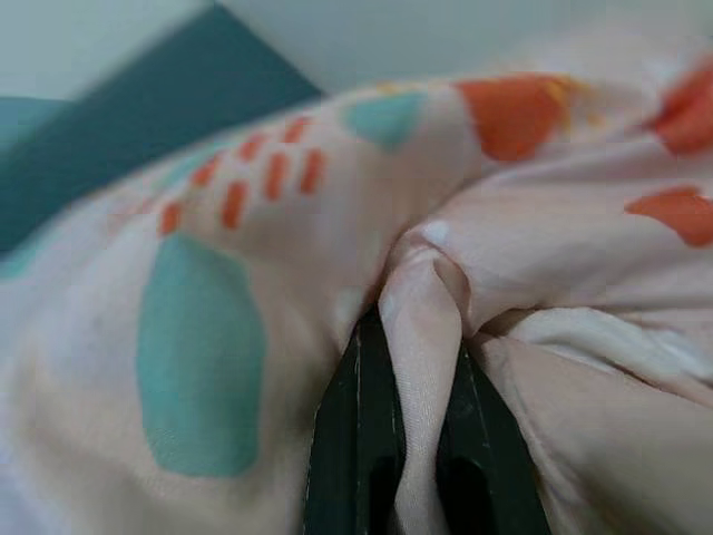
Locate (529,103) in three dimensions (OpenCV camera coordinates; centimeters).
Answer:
(3.6, -3.4, 9.5)

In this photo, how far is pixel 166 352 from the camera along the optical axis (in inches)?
2.61

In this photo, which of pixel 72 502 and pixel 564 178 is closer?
pixel 72 502

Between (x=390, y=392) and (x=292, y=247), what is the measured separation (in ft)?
0.106

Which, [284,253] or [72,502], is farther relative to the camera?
[284,253]

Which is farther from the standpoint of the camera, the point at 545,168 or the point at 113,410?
the point at 545,168

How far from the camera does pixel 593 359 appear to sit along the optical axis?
0.292ft

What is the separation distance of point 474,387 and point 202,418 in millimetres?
42

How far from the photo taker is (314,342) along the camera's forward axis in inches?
3.30

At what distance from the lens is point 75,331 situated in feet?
0.230

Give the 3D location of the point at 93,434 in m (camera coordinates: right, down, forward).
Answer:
(-0.039, 0.025, 0.067)

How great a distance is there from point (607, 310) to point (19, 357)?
108 mm

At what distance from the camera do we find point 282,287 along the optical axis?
0.273 feet

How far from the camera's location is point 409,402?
70 millimetres

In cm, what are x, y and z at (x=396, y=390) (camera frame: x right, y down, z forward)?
(0.6, 2.1, 7.3)

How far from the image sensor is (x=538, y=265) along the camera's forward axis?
0.087 meters

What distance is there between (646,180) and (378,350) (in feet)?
0.223

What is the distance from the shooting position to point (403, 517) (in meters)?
0.064

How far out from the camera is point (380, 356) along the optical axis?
76 mm

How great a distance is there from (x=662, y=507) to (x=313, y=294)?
0.212ft
